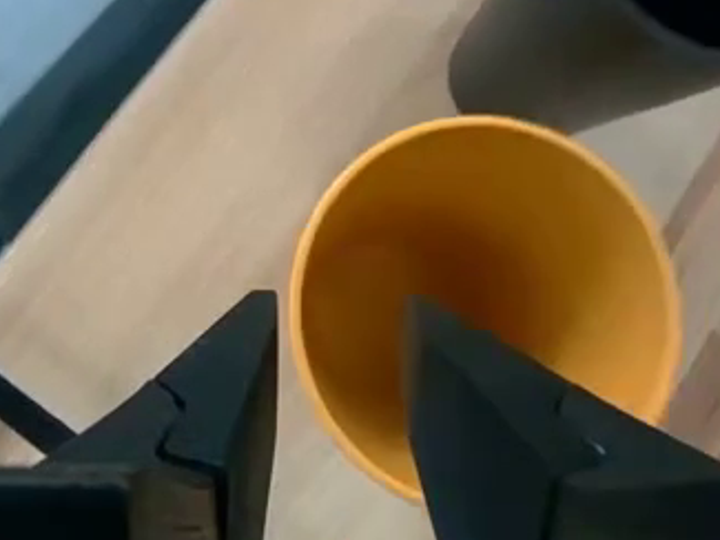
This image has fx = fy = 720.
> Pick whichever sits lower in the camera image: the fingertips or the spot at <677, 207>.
The fingertips.
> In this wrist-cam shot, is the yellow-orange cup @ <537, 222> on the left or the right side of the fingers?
Right.
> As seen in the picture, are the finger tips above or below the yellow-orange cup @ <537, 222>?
Below.
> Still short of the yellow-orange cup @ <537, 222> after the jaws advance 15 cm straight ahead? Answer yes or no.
No.
